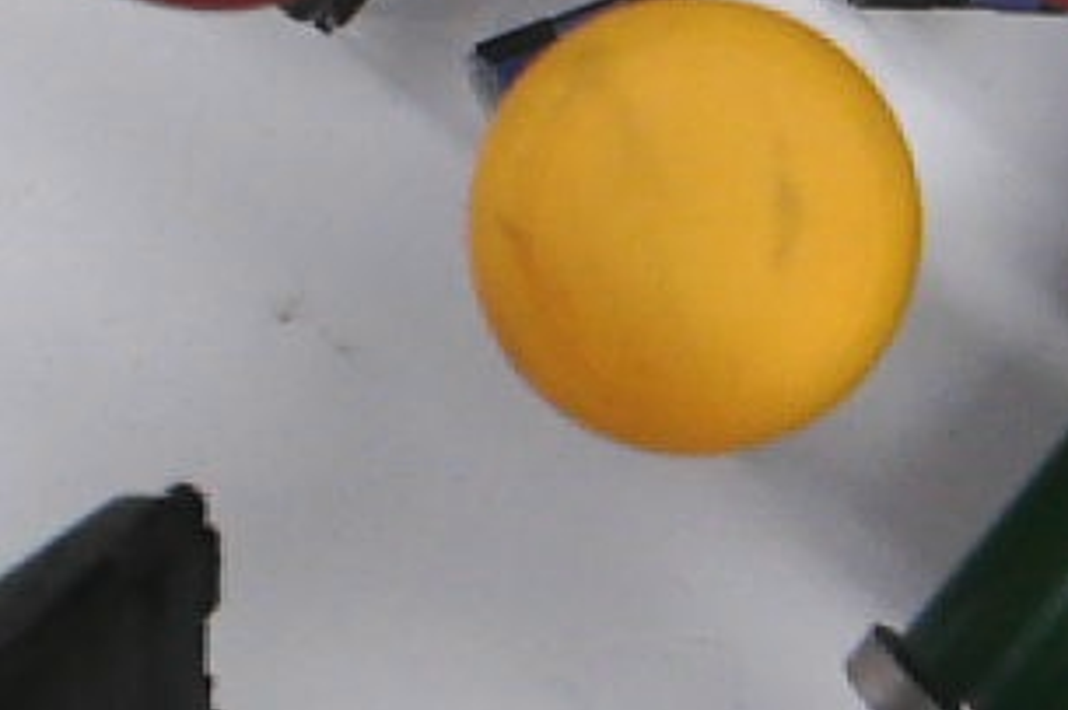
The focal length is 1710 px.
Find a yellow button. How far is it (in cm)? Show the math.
Location: (698, 187)
Opposite edges: (470, 225), (919, 225)
Apparent span = 919 - 470 = 449 px
True span ≈ 3.7 cm
Depth = focal length × true span / apparent span = 1710 × 3.7 / 449 = 14.1 cm
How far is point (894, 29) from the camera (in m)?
0.217
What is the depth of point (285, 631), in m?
0.215
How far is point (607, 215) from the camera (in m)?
0.140
